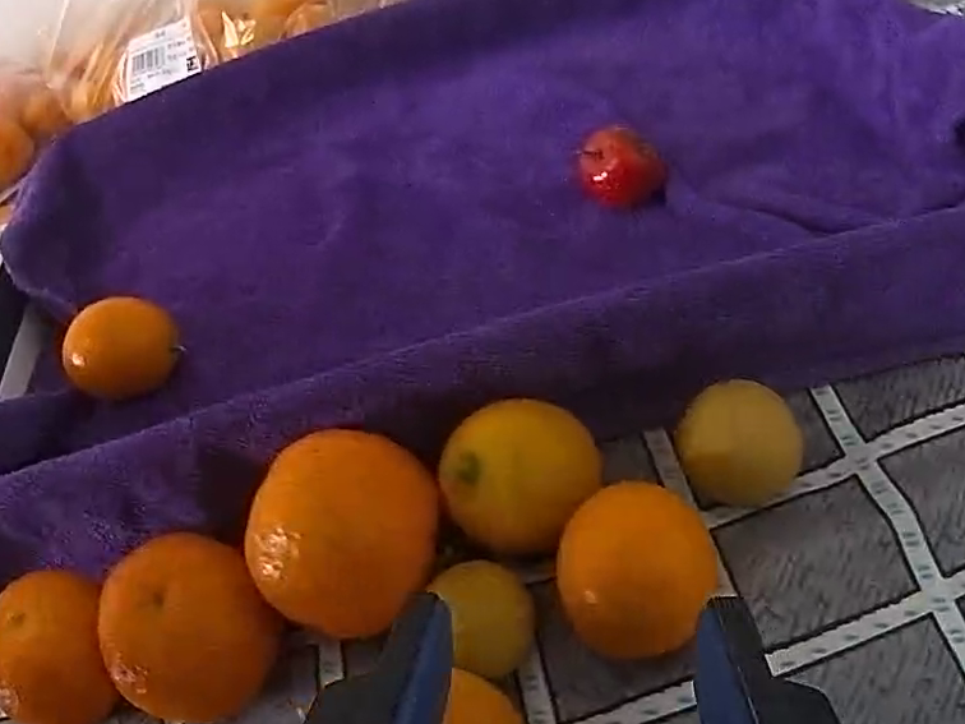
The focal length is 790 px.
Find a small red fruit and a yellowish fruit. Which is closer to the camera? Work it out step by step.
Small red fruit: pixel (620, 173), depth ~ 21.7 cm
Yellowish fruit: pixel (734, 438), depth ~ 15.8 cm
Compare the depths: 15.8 < 21.7
Closer: yellowish fruit
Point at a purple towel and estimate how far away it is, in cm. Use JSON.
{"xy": [365, 230], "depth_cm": 24.0}
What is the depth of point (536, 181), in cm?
24.2
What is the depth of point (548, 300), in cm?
21.0
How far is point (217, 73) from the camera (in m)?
0.281
